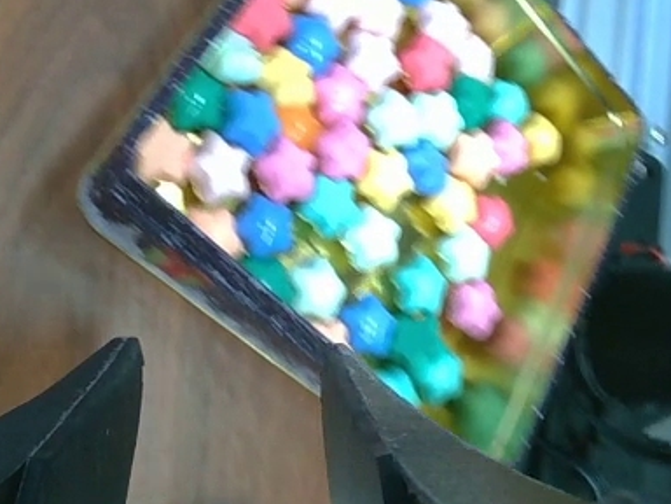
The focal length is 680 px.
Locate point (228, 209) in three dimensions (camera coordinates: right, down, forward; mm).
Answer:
(-37, -15, 233)

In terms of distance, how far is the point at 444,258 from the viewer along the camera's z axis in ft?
0.934

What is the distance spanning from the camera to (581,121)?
32.3cm

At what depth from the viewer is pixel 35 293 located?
0.207m

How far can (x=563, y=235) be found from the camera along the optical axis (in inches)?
12.04

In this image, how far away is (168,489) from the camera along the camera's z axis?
0.227 m

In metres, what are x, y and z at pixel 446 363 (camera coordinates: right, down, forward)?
(0.042, 0.043, 0.268)

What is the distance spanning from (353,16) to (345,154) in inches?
2.25

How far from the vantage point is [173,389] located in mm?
231

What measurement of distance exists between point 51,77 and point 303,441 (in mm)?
158

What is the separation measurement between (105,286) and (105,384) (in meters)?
0.118

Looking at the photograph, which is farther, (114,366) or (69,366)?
(69,366)

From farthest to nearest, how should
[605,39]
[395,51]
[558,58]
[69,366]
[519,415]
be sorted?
[605,39]
[558,58]
[395,51]
[519,415]
[69,366]

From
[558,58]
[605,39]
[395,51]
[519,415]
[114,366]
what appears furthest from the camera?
[605,39]

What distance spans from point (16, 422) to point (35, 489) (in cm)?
2.0

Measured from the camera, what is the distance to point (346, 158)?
0.839ft

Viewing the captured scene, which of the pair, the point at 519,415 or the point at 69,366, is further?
the point at 519,415

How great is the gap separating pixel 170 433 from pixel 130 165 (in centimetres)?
10.0

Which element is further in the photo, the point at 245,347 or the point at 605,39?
the point at 605,39

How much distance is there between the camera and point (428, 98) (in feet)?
0.923

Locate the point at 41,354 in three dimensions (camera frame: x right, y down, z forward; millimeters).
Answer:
(-93, 32, 207)

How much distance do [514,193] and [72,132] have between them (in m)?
0.197

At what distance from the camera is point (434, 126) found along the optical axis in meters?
0.281
